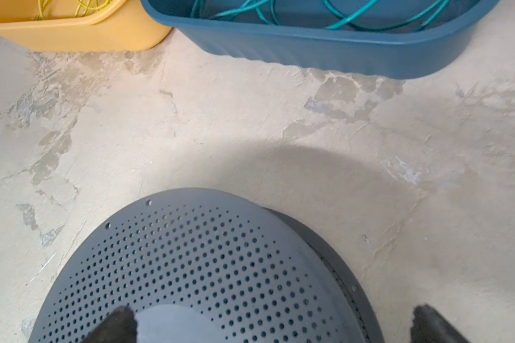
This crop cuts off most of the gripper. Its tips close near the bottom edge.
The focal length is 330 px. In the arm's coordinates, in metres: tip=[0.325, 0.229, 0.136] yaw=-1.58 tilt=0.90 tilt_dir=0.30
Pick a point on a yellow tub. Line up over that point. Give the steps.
Yellow tub: at (118, 28)
Where the gripper would land: (314, 314)
Offset right in the image: about -0.161 m
Offset up in the image: about 0.199 m
Image right, in the arm's axes = (cos(yaw), sin(yaw)) = (cos(-1.58), sin(-1.58)) = (-0.009, -1.000)
Image up, in the arm's axes = (-sin(yaw), cos(yaw)) = (1.000, -0.009)
Move = offset right * image right + offset up * image up = -0.161 * (-0.009, -1.000) + 0.199 * (1.000, -0.009) = (0.200, 0.159) m
Target = tip + move = (0.325, 0.229) + (0.200, 0.159) = (0.525, 0.388) m
Distance to move = sqrt(0.200^2 + 0.159^2) = 0.256 m
Already lined up (within 0.02 m)? 0.256 >= 0.02, so no
